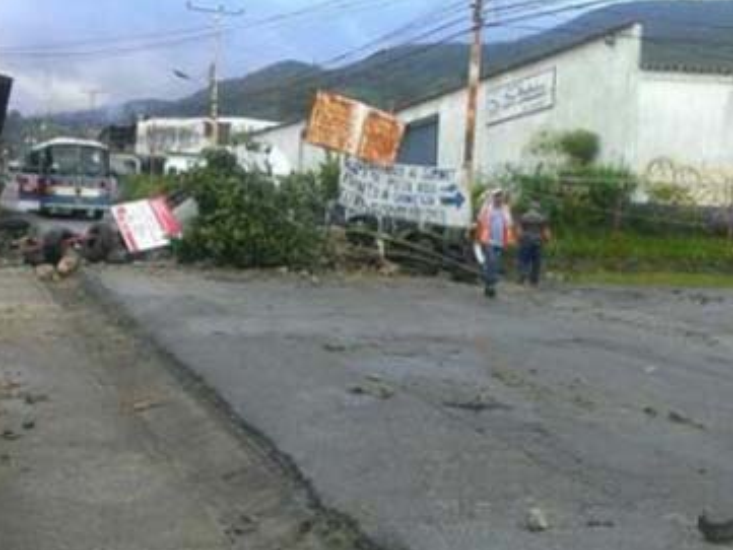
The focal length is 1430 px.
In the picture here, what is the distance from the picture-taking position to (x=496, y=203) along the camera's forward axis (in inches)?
985

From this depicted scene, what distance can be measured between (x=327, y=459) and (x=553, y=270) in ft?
74.0

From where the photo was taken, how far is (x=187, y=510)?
330 inches

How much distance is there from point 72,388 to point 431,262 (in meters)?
16.3

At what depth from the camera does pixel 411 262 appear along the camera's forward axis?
28825 mm

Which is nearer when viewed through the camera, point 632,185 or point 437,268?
point 437,268

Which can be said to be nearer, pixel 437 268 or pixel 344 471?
pixel 344 471

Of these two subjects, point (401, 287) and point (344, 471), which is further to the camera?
point (401, 287)

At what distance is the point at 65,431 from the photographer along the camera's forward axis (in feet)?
34.9

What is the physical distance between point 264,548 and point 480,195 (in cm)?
2481

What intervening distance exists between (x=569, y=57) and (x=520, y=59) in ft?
7.74

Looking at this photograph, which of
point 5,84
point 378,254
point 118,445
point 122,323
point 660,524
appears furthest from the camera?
point 5,84

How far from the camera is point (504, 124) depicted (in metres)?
39.0

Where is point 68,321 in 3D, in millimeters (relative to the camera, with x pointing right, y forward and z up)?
(-3802, 18159, -596)

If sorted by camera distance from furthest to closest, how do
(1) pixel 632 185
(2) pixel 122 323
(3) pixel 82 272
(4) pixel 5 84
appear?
1. (4) pixel 5 84
2. (1) pixel 632 185
3. (3) pixel 82 272
4. (2) pixel 122 323

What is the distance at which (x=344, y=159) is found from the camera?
1182 inches

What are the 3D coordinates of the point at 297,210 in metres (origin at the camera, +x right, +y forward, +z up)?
(-1.33, 27.58, 1.25)

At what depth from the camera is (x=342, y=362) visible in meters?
13.9

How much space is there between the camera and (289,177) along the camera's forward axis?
93.4 ft

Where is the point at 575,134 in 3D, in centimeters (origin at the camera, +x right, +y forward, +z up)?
(517, 3559, 346)

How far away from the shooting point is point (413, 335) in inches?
655

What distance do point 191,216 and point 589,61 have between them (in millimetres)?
12779

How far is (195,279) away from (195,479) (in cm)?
1494
